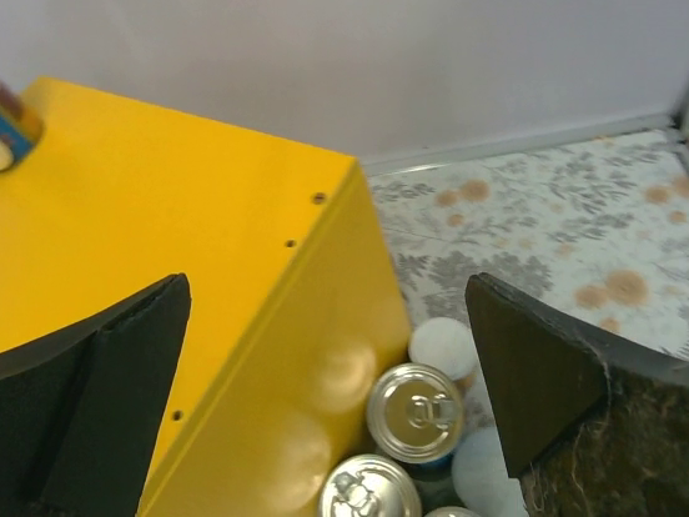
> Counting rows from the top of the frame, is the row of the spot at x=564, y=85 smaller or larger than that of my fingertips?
Smaller.
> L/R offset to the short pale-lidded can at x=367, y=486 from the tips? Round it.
Right: 3 cm.
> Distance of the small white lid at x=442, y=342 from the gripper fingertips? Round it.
38 cm.
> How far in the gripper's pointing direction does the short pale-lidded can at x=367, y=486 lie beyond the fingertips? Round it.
1 cm.
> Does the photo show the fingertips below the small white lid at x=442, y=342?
No.
